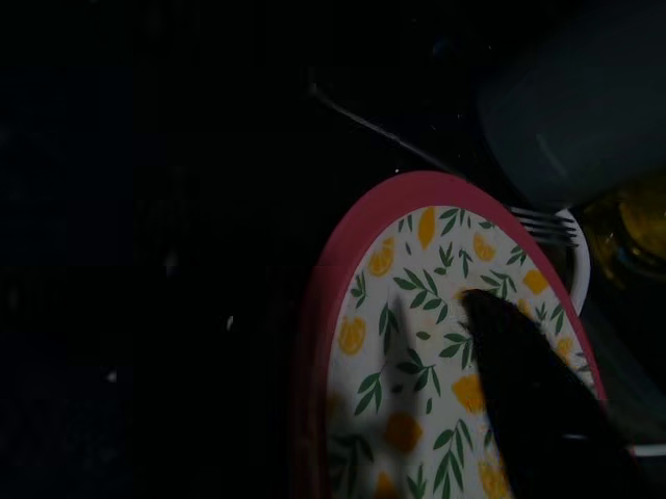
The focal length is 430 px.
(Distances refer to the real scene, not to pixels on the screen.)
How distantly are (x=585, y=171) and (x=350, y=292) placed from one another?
19.7 centimetres

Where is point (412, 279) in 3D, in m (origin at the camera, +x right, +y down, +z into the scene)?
(0.029, 0.012, 0.165)

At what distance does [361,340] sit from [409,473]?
4.6cm

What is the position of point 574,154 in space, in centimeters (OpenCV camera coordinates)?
(14.0, -5.5, 24.8)

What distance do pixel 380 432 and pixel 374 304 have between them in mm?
40

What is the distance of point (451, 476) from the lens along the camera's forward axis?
0.486ft

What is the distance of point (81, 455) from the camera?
90 millimetres

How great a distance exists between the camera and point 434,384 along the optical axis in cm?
15.6

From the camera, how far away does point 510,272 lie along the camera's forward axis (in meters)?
0.213

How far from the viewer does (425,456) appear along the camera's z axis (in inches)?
5.58

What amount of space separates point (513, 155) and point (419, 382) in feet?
0.581

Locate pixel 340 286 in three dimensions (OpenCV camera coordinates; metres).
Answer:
(0.001, 0.012, 0.127)

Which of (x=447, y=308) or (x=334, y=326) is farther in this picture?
(x=447, y=308)

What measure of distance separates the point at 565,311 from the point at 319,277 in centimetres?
16.5

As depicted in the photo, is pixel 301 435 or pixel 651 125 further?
pixel 651 125

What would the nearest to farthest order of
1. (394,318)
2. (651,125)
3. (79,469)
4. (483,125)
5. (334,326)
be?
(79,469), (334,326), (394,318), (651,125), (483,125)

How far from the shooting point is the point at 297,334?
11.8 centimetres

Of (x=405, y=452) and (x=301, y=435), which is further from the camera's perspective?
(x=405, y=452)

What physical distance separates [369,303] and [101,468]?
85 mm

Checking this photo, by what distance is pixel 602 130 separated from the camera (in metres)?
0.234

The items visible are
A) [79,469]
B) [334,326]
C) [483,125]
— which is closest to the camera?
[79,469]

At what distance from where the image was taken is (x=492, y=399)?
77mm

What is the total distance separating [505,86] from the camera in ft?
0.887
